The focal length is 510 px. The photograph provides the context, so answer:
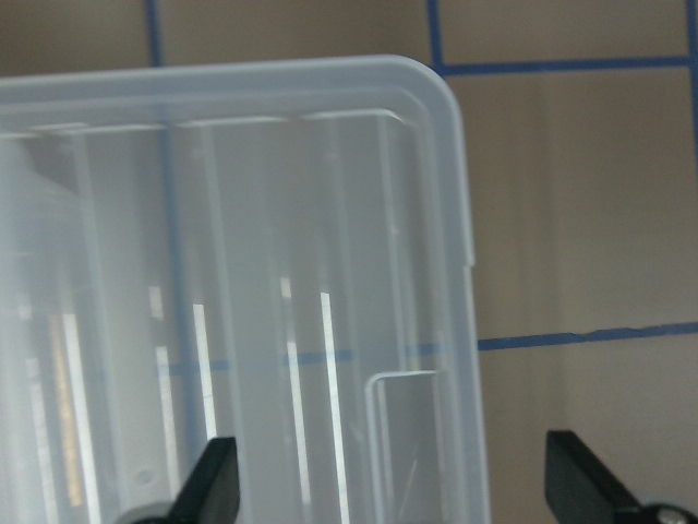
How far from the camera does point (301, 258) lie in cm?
43.2

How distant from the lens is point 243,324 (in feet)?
1.414

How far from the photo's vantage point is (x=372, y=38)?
0.427m

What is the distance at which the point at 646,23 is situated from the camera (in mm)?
443

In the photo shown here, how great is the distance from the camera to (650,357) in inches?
18.05

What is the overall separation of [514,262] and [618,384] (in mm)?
149

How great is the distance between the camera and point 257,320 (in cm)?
43.2

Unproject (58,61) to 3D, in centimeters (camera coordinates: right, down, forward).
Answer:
(-23.8, -16.3, 41.0)

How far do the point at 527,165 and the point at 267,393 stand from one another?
29.9cm

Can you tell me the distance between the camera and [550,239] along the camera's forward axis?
1.466 feet

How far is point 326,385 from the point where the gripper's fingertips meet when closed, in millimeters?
285

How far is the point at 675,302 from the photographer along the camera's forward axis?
458 millimetres

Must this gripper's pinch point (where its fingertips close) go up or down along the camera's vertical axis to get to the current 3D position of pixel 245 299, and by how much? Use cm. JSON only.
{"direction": "up", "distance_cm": 2.6}

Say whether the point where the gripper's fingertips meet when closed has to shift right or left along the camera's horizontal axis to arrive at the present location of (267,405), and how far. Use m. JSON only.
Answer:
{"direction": "left", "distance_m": 0.084}

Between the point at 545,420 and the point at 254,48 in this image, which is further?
the point at 545,420

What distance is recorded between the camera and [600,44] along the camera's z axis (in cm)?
44.1

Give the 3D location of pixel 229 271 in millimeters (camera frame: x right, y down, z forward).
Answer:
(-103, 8, 428)

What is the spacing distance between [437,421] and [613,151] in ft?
0.934

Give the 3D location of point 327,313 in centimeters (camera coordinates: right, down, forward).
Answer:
(-2.0, 4.4, 43.6)

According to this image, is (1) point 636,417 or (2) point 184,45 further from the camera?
(1) point 636,417

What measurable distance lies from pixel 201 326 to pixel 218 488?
0.318 meters

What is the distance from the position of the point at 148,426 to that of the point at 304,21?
14.34 inches

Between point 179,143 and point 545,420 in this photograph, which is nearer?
point 179,143

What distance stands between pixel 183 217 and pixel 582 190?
1.133 feet

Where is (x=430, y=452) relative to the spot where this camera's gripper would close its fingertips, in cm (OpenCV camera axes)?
(5.8, 11.1, 28.8)
